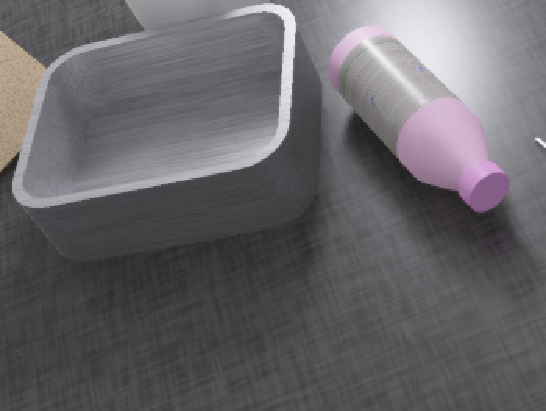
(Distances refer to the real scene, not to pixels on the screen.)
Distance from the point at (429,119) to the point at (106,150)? 29 cm
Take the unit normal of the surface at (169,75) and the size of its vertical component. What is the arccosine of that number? 90°
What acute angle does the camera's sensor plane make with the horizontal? 45°
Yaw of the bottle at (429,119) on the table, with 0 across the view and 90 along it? 64°
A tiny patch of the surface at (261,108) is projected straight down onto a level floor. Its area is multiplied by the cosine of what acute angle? 0°
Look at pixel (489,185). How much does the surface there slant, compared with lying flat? 89°
